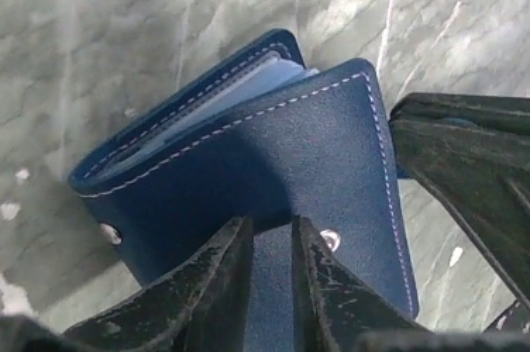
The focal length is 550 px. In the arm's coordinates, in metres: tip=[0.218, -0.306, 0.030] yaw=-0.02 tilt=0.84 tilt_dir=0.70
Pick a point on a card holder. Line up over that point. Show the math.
Card holder: at (302, 148)
Where the gripper would land: (283, 225)
Gap right in the picture ≈ 0.003 m
Gap up in the picture ≈ 0.023 m
Picture right, in the arm's axes = (cos(yaw), sin(yaw)) = (cos(-0.02), sin(-0.02)) = (1.000, -0.020)
Picture up, in the arm's axes = (-sin(yaw), cos(yaw)) = (0.020, 1.000)
Move = gap right * picture right + gap up * picture up = 0.003 * (1.000, -0.020) + 0.023 * (0.020, 1.000) = (0.003, 0.023) m
New position = tip + move = (0.218, -0.306) + (0.003, 0.023) = (0.221, -0.283) m
Distance to move = sqrt(0.003^2 + 0.023^2) = 0.023 m
Lined up before the move (within 0.02 m)? 0.023 >= 0.02, so no
